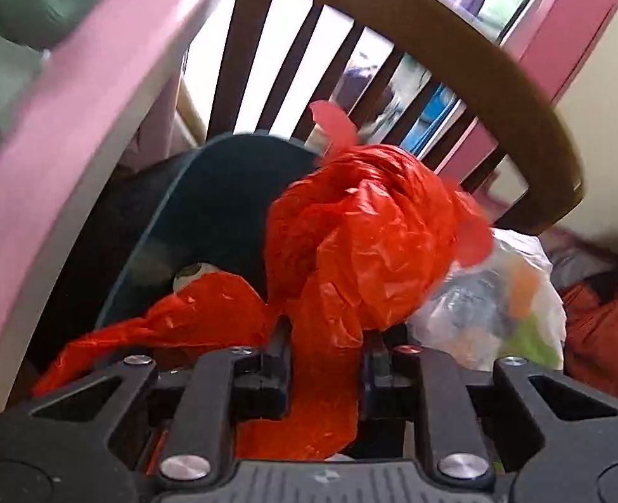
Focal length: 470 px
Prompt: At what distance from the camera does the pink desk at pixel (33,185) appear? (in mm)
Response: I'd estimate 237 millimetres.

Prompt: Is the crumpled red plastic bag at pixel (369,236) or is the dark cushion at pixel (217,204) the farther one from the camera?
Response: The dark cushion is further away.

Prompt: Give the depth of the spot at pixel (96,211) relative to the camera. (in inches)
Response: That's 21.8 inches.

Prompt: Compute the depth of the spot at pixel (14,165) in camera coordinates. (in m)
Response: Approximately 0.236 metres.

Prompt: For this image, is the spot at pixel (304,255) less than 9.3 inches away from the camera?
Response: Yes

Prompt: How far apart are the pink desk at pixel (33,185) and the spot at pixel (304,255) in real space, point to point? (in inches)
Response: It's about 7.5 inches.

